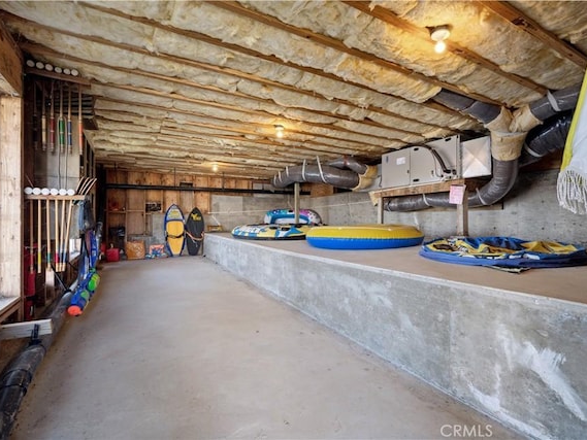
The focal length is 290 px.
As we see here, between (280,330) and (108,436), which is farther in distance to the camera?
(280,330)

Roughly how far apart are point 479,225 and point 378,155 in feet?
6.58

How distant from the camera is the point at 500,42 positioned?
6.05 ft

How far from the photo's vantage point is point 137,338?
2376 millimetres

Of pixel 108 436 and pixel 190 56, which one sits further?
pixel 190 56

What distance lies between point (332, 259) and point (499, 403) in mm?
1497

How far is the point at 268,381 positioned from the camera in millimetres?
1752

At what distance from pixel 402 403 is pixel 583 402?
0.74 m

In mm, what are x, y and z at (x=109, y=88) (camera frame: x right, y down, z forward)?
(-1611, -1161, 2601)

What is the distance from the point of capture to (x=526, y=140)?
3149 mm

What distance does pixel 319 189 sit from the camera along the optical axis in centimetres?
809

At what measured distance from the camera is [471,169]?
3.63 m

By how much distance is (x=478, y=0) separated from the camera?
60.3 inches

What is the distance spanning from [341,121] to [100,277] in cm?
447

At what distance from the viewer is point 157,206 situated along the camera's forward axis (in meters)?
7.47

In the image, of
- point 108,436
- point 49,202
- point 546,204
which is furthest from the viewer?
point 546,204

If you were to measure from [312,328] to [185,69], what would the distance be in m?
2.38

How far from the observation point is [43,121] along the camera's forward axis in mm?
2296

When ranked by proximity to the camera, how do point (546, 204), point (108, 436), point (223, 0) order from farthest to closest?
point (546, 204), point (223, 0), point (108, 436)

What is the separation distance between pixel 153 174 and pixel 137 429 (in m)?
6.96

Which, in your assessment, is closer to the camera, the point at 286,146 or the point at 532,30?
the point at 532,30

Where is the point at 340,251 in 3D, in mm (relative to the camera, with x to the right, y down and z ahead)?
(521, 349, 3176)

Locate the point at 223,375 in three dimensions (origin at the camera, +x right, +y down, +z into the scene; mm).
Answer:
(-434, 967, 1823)
